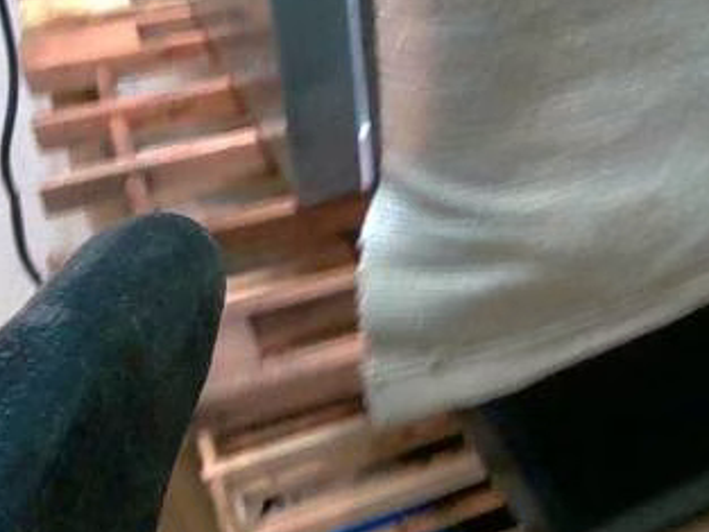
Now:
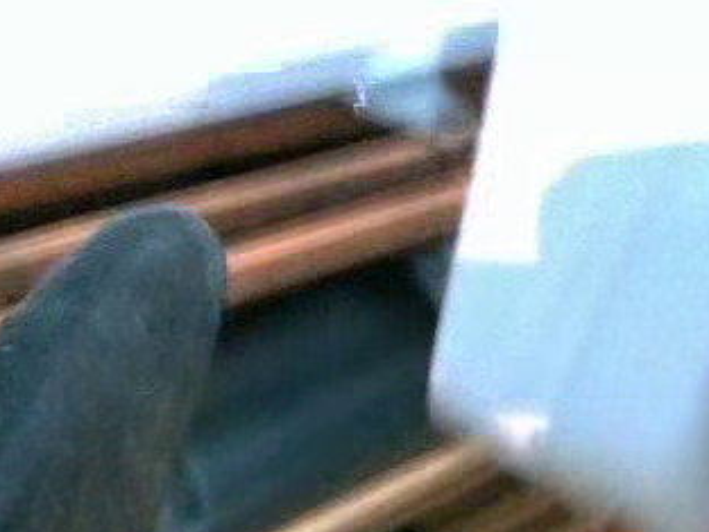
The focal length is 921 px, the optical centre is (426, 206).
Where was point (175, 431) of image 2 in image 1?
on the gripper
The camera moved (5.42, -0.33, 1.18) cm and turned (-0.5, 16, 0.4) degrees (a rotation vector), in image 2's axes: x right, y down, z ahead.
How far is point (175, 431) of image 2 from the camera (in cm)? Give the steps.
Same point in image 1: it moves with the camera, so can't triangulate
Depth ≈ 8.8 cm
